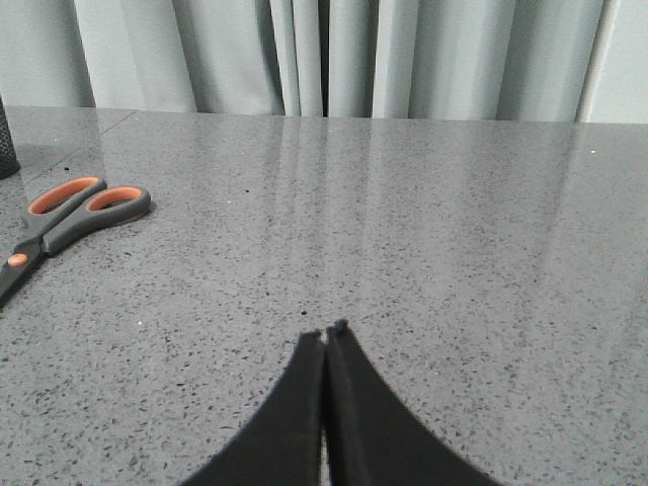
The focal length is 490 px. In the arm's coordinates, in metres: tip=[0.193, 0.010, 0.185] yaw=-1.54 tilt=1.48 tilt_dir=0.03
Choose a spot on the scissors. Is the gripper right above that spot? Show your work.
Scissors: pixel (71, 217)
Going straight down, the gripper lands: below the image
Offset right in the image ≈ -0.172 m
Offset up in the image ≈ 0.220 m
Image right, in the arm's axes = (cos(yaw), sin(yaw)) = (cos(-1.54), sin(-1.54)) = (0.031, -1.000)
Image up, in the arm's axes = (-sin(yaw), cos(yaw)) = (1.000, 0.031)
Move = offset right × image right + offset up × image up = -0.172 × (0.031, -1.000) + 0.220 × (1.000, 0.031) = (0.215, 0.179) m
Goal = tip + move = (0.193, 0.010) + (0.215, 0.179) = (0.408, 0.189) m
Length of the move = √(0.215² + 0.179²) = 0.280 m
Lined up (within 0.02 m)? 0.280 ≥ 0.02, so no
